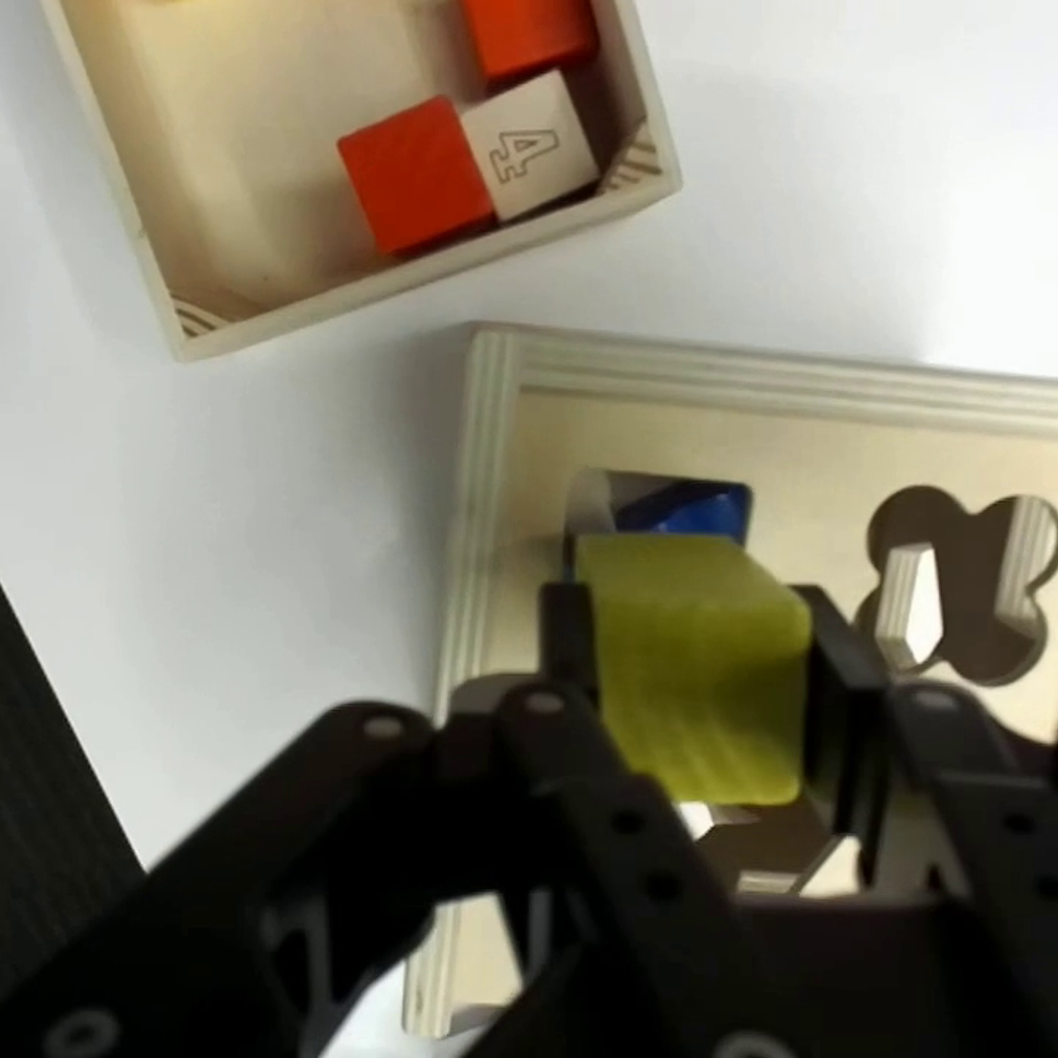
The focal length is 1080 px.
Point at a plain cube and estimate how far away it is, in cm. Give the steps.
Position in the image: (407, 156)
Edges: (392, 118), (441, 239)
Apparent size = sqrt((441 - 392)^2 + (239 - 118)^2) = 131 px
Real size ≈ 3.0 cm
Distance from the camera = focal length * real size / apparent size = 1080 * 3.0 / 131 = 24.7 cm
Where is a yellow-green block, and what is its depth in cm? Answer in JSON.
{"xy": [701, 626], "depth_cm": 14.6}
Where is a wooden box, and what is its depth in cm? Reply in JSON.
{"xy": [225, 83], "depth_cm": 30.7}
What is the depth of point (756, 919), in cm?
9.4
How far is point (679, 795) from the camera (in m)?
0.147
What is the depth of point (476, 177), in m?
0.259
